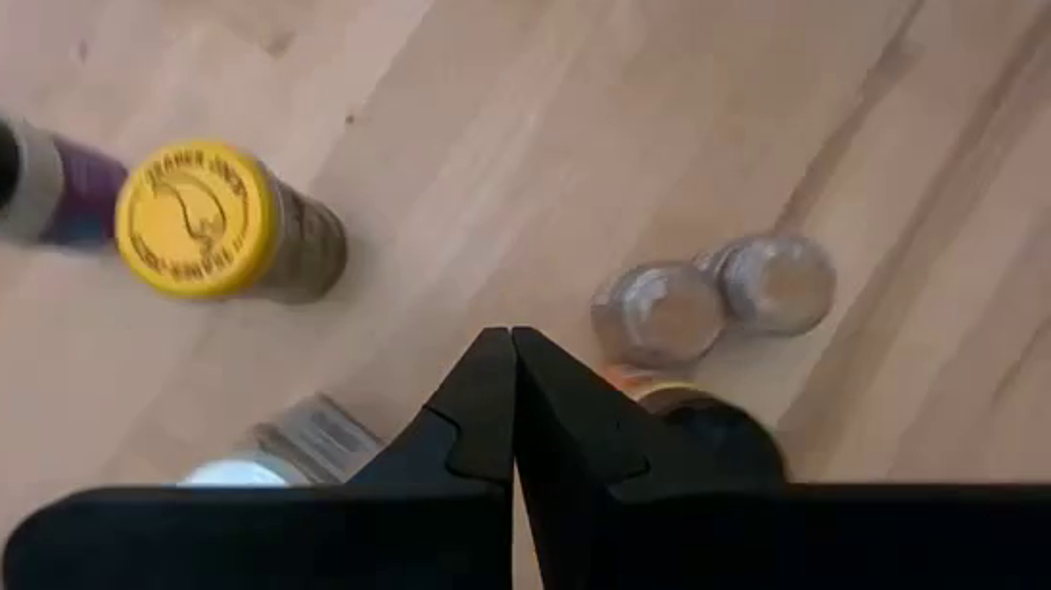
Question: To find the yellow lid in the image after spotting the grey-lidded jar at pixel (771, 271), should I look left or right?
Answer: left

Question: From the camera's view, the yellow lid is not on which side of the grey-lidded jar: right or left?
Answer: right

